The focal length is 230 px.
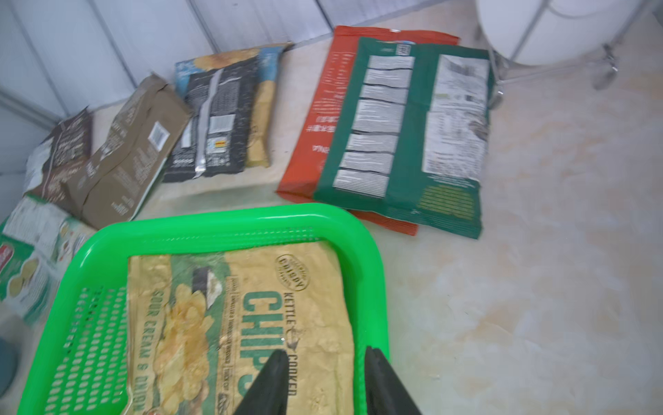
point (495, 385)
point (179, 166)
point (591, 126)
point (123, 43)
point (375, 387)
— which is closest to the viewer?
point (375, 387)

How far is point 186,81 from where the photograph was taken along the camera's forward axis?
16.04 inches

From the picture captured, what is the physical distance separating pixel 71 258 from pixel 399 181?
1.751 ft

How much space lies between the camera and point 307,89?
1.259 feet

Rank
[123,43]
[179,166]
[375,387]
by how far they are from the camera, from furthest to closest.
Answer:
[123,43] > [179,166] > [375,387]

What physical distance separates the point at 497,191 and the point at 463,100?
0.116 meters

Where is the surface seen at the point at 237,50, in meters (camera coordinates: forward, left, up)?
(0.407, 0.157, 0.279)

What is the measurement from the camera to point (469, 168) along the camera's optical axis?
26.6 cm

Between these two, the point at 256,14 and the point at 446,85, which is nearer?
the point at 446,85

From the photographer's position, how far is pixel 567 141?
268 millimetres

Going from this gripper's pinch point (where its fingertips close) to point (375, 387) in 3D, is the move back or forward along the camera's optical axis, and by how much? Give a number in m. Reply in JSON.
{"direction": "back", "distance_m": 0.021}

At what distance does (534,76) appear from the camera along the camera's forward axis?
0.296 meters

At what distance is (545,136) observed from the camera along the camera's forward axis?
0.275 meters

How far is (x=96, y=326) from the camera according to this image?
0.284m

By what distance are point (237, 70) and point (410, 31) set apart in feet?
0.910

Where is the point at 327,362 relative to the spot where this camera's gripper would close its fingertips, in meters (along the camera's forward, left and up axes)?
(0.160, 0.000, -0.094)

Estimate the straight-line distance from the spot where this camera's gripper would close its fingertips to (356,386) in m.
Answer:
0.176

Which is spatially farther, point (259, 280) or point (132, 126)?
point (132, 126)

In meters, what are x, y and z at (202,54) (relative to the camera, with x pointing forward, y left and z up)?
(0.447, 0.241, 0.299)

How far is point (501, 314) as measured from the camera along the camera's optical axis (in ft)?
0.779

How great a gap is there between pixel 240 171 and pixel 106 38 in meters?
0.385

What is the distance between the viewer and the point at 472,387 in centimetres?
22.6

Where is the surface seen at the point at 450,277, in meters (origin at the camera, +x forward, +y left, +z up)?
(0.259, -0.138, -0.059)

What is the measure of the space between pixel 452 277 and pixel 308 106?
307 mm

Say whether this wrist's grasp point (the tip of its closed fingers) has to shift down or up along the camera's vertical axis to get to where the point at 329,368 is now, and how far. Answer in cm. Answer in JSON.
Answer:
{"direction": "down", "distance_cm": 9.9}

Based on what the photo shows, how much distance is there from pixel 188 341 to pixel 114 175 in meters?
0.321

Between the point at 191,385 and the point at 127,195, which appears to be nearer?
the point at 191,385
